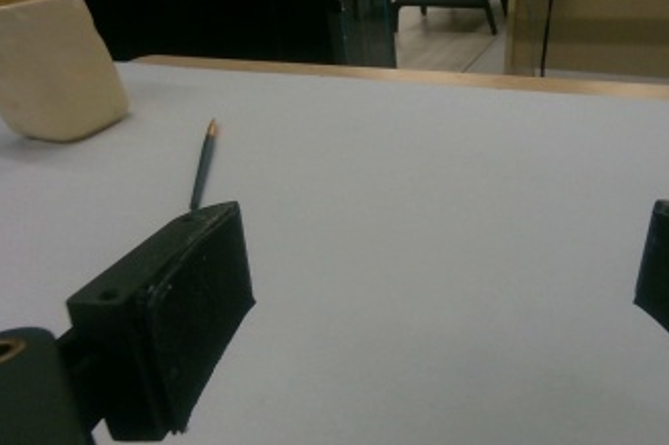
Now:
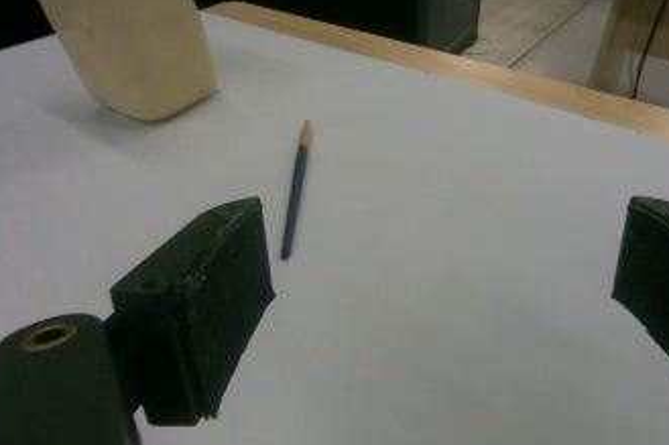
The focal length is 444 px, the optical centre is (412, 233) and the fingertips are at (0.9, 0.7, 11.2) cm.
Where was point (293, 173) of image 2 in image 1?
[199, 163]
